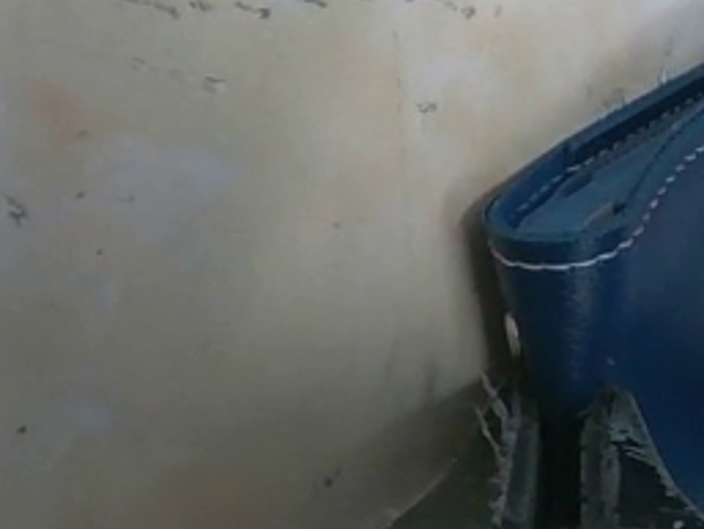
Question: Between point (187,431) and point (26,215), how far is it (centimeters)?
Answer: Approximately 3 centimeters

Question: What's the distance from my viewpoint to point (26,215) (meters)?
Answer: Approximately 0.10 meters

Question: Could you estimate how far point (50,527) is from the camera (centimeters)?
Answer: Approximately 11 centimeters

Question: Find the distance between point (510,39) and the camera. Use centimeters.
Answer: Approximately 14 centimeters

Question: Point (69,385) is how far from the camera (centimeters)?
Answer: Approximately 11 centimeters

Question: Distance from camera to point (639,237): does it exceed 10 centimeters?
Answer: Yep

